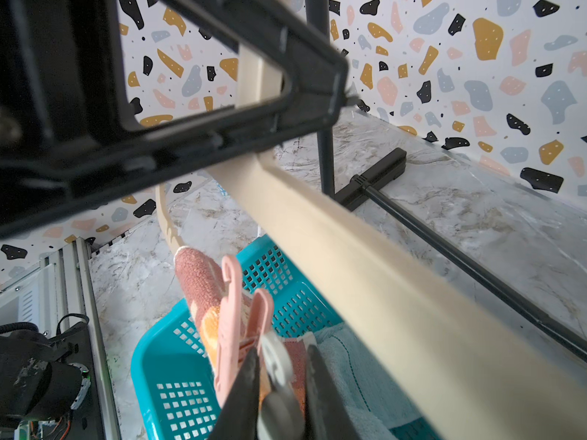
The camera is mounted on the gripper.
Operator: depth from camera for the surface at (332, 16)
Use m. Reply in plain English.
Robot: From the viewpoint of this photo, the surface at (332, 16) is 0.600 m away.
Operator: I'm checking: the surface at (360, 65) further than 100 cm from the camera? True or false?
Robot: false
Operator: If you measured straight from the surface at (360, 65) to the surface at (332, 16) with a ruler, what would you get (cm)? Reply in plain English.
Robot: The actual distance between the surface at (360, 65) and the surface at (332, 16) is close to 12.6 cm.
